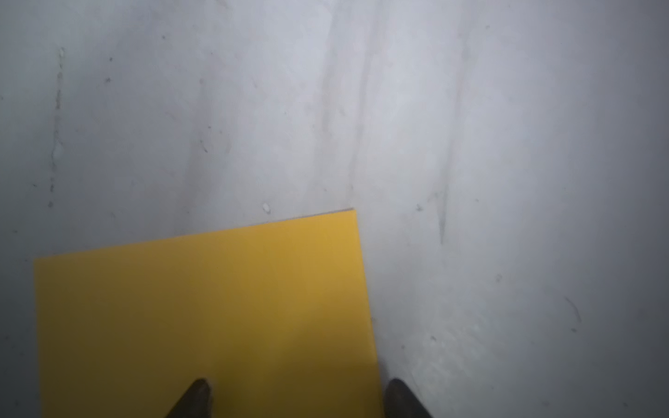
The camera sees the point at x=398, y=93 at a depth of 111 millimetres.
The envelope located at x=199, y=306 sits 98 millimetres from the camera.
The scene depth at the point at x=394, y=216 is 106 millimetres.
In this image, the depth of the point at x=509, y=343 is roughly 103 millimetres.
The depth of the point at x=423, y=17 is 115 millimetres.
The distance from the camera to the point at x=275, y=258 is 101 millimetres.
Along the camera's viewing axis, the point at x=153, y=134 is 104 millimetres out.
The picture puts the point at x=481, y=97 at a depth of 112 millimetres.
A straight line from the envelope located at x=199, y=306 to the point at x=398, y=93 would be 95 millimetres long.
